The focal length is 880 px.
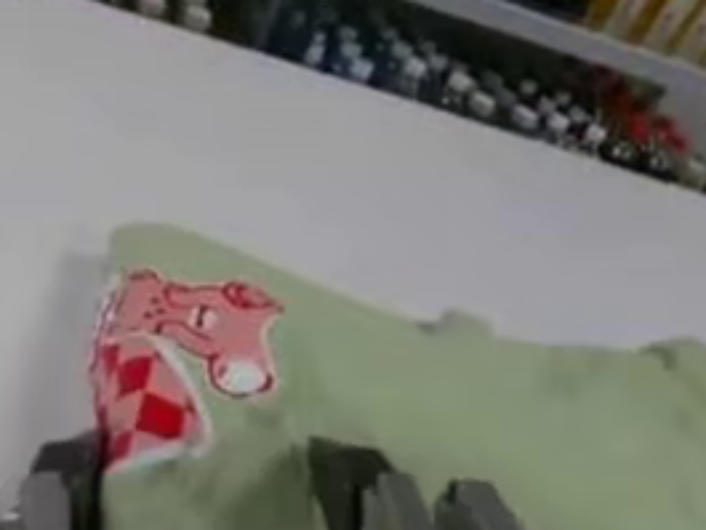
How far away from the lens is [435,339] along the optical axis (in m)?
0.335

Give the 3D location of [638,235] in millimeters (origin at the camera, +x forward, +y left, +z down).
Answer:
(539, -155, -17)

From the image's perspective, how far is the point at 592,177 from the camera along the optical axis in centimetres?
58.0

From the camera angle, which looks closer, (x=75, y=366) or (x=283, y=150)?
(x=75, y=366)

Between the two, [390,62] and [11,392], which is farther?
[390,62]

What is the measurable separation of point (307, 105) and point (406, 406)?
0.755 feet

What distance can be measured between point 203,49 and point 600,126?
1180mm

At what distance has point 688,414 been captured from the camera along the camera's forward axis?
373mm

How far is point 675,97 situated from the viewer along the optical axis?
6.208 ft

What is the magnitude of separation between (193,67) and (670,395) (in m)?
0.267

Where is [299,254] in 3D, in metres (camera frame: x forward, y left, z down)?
(0.363, 0.023, -0.004)

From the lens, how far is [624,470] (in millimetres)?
332

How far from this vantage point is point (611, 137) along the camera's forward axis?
1.559m

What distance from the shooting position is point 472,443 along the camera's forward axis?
0.307 metres

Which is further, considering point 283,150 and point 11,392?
point 283,150

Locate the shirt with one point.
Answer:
(504, 470)

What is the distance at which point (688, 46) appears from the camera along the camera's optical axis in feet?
4.914

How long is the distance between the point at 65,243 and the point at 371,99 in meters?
0.272
